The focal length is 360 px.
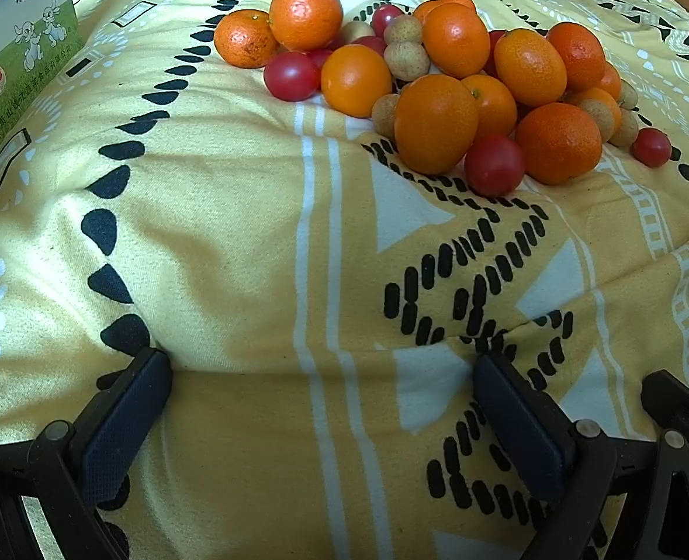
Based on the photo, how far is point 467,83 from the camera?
0.465 ft

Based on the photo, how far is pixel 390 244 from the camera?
0.352 feet

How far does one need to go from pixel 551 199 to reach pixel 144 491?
0.597ft

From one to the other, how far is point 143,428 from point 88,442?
1.9 centimetres

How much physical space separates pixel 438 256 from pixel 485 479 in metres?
0.07

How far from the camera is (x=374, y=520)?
70 millimetres

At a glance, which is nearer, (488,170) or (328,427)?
(328,427)

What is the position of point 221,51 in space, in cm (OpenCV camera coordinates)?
(-7.2, -13.4, 17.1)

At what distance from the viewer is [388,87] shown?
159mm

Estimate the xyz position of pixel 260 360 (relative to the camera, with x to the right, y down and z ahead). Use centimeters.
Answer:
(-2.1, 2.1, 8.8)

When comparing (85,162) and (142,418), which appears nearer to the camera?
(142,418)

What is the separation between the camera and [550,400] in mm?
75

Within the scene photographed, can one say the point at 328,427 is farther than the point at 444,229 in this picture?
No

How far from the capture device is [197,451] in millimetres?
76

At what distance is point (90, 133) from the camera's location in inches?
4.47

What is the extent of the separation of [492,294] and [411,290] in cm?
2.8

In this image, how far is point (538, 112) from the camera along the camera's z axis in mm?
135
